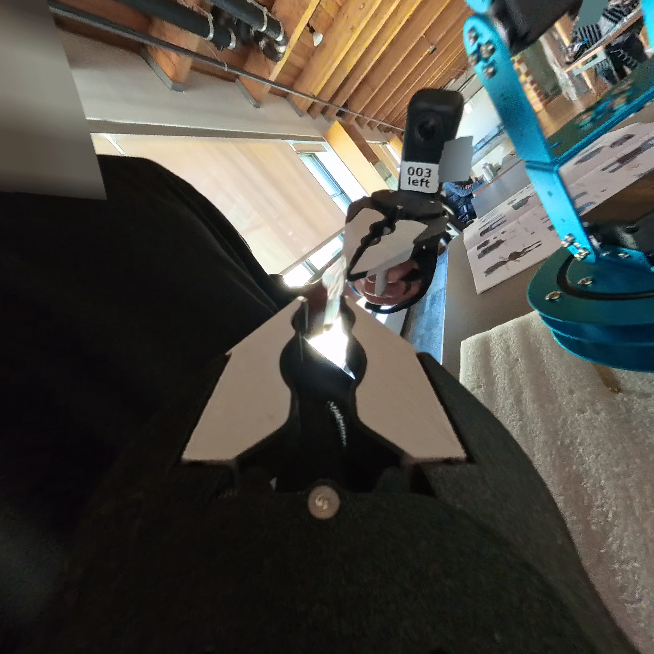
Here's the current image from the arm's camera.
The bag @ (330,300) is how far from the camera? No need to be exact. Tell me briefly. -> The scene depth at the bag @ (330,300) is 17 centimetres.
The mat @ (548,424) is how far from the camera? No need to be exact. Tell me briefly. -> The scene depth at the mat @ (548,424) is 17 centimetres.
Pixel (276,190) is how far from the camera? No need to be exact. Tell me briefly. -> The scene depth at pixel (276,190) is 284 centimetres.
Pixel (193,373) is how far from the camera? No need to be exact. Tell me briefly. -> The scene depth at pixel (193,373) is 23 centimetres.
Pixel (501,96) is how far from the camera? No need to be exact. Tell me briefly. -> The scene depth at pixel (501,96) is 12 centimetres.
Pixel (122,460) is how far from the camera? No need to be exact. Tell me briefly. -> The scene depth at pixel (122,460) is 6 centimetres.
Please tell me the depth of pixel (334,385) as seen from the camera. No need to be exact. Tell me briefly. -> Pixel (334,385) has a depth from the camera of 31 centimetres.
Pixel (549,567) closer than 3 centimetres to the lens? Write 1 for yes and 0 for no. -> 0
